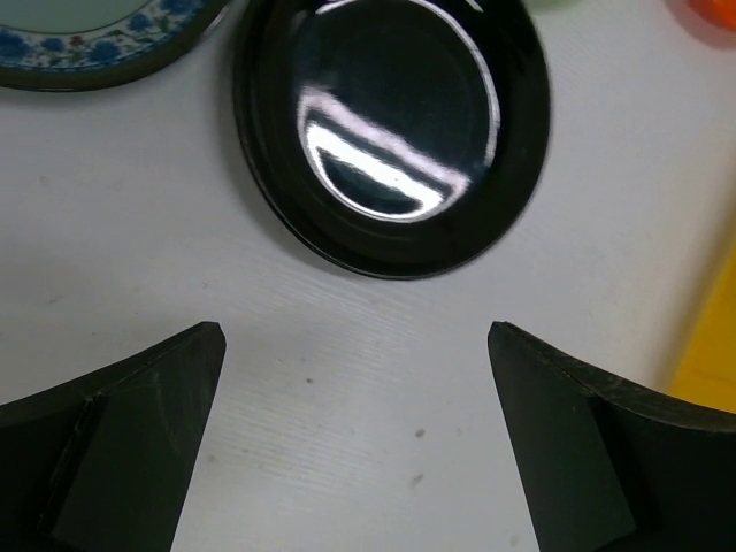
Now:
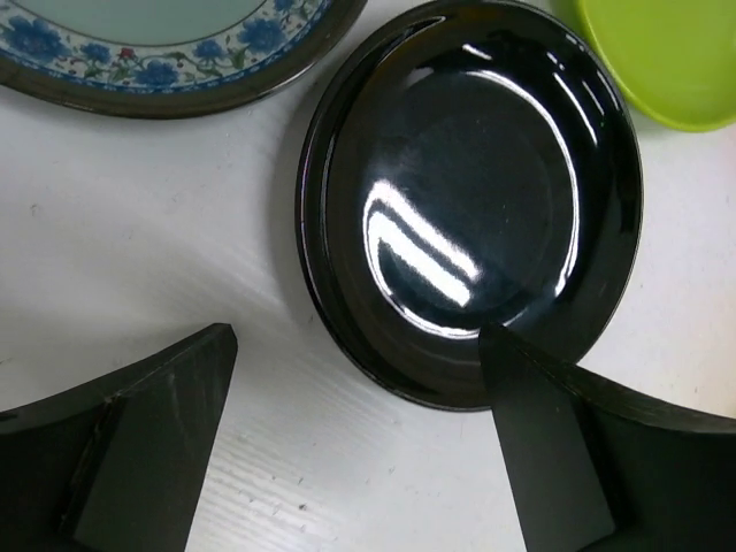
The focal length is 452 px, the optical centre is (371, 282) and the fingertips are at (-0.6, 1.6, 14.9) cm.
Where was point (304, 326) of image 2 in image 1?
[276, 235]
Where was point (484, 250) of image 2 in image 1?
[415, 140]
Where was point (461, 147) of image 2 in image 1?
[373, 58]
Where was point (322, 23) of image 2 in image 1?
out of view
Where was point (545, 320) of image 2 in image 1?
[481, 190]
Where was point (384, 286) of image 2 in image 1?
[333, 189]
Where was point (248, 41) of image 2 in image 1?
[169, 8]
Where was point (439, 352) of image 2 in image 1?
[394, 234]
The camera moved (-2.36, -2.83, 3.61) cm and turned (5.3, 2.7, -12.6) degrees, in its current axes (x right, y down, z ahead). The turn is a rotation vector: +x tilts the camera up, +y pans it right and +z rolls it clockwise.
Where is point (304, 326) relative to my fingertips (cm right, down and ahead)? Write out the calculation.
Match in image 1: (276, 235)
Lens distortion: small
Without the rotation = (276, 235) rotated by (-5.3, -2.7, 12.6) degrees = (263, 254)
Parallax in y = 254 − 326 = -72 px
Pixels from centre = 254 − 282 = -28 px
Depth = (focal length × move down − pixels from centre × move ahead) / parallax = (452 × (-2.83) − (-28) × 3.61) / (-72) = (-1279.16 − (-101.08)) / (-72) = -1178.08 / (-72) = 16.4 cm
Right of the camera = (x − centre x) × depth / focal length = (304 − 371) × 16.4 / 452 = -2.4 cm
Down from the camera = (y − centre y) × depth / focal length = (326 − 282) × 16.4 / 452 = 1.6 cm
From the fingertips = (right, down, depth) − fingertips = (-2.4, 1.6, 16.4) − (-0.6, 1.6, 14.9) = (-1.8, 0.0, 1.5) cm
If I closed now, would that point be between the fingertips? maybe
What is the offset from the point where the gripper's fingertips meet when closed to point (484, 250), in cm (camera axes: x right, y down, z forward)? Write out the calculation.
Match in image 1: (415, 140)
Lens distortion: small
Without the rotation = (415, 140) rotated by (-5.3, -2.7, 12.6) degrees = (418, 195)
Parallax in x = 418 − 484 = -66 px
Pixels from centre = 418 − 371 = 47 px
Depth = (focal length × move right − pixels from centre × move ahead) / parallax = (452 × (-2.36) − 47 × 3.61) / (-66) = (-1066.72 − 169.67) / (-66) = -1236.39 / (-66) = 18.7 cm
Right of the camera = (x − centre x) × depth / focal length = (484 − 371) × 18.7 / 452 = 4.7 cm
Down from the camera = (y − centre y) × depth / focal length = (250 − 282) × 18.7 / 452 = -1.3 cm
From the fingertips = (right, down, depth) − fingertips = (4.7, -1.3, 18.7) − (-0.6, 1.6, 14.9) = (5.3, -2.9, 3.8) cm
If I closed now, would that point be between the fingertips? no
